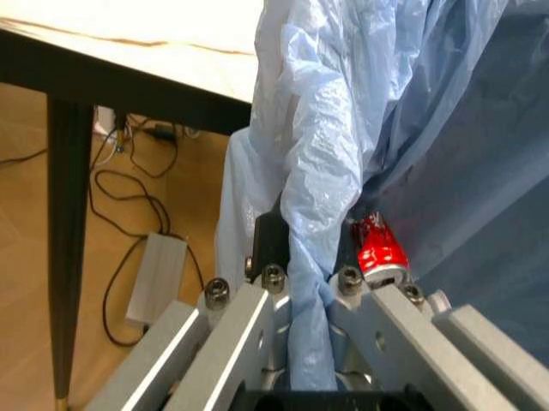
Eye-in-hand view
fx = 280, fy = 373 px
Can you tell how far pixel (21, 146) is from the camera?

roughly 100.4 cm

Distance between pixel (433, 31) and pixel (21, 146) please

roughly 132.3 cm

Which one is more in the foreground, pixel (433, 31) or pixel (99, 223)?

pixel (433, 31)

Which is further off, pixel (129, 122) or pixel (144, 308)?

pixel (129, 122)

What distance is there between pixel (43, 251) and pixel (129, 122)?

roughly 56.0 cm

